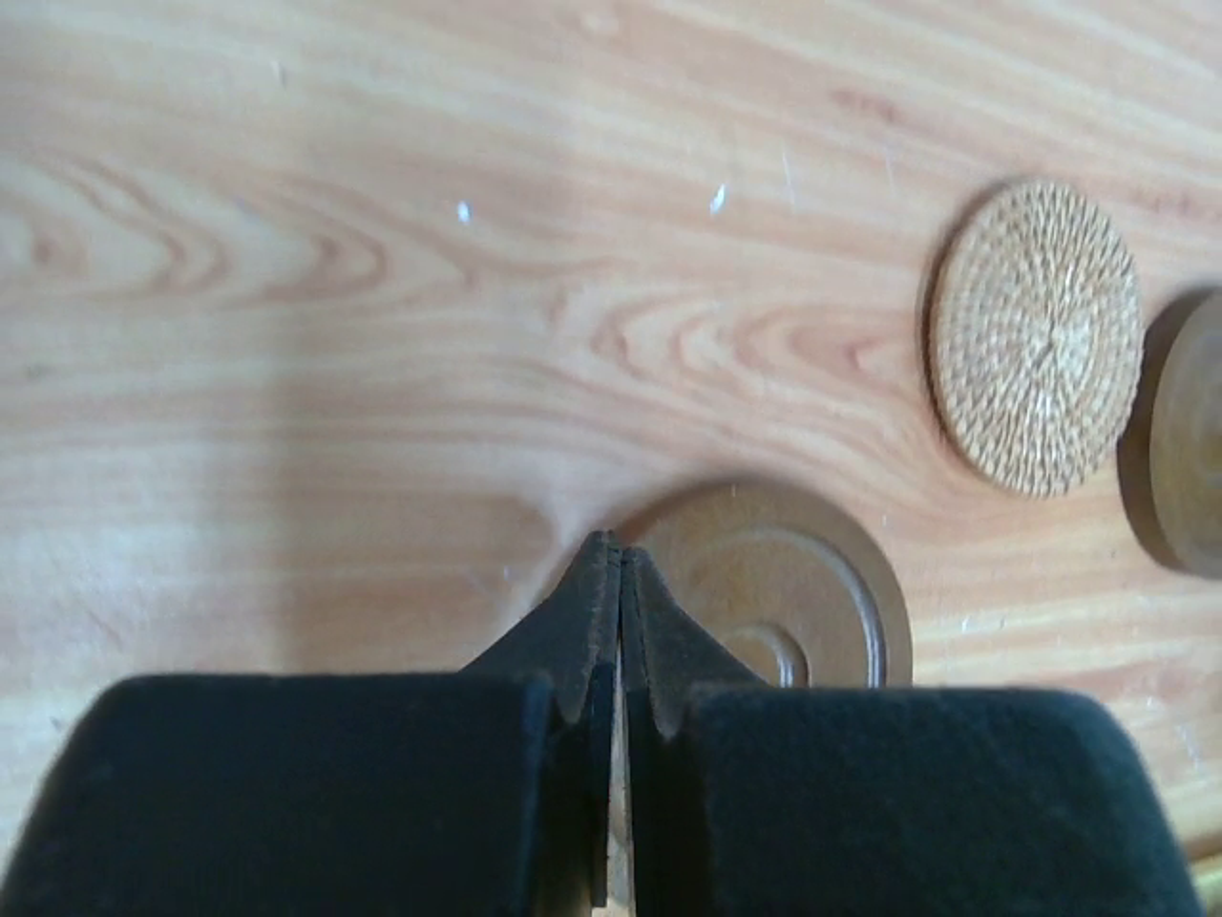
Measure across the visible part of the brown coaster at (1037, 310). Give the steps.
Real size ≈ 9.6 cm
Opposite edges: (1035, 182), (1035, 495)
Size in the image = 495 - 182 = 313 px
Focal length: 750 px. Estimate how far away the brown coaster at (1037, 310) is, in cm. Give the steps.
Distance from the camera = focal length × real size / size in the image = 750 × 9.6 / 313 = 23.0 cm
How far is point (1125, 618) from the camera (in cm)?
26.8
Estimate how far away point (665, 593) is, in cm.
11.3
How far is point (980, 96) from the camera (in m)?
0.220
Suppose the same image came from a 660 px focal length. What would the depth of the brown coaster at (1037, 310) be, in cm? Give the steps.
Distance from the camera = focal length × real size / size in the image = 660 × 9.6 / 313 = 20.2 cm
